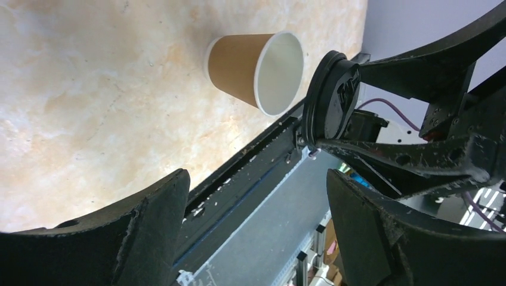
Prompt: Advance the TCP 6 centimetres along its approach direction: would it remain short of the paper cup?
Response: Yes

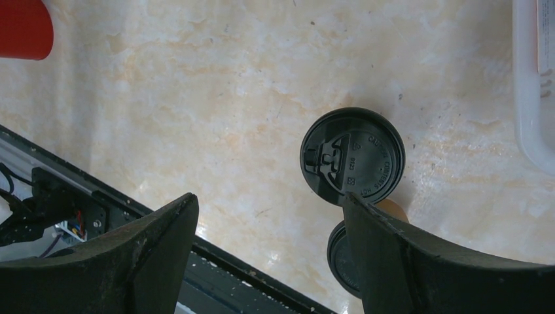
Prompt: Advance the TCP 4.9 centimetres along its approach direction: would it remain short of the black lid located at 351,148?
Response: Yes

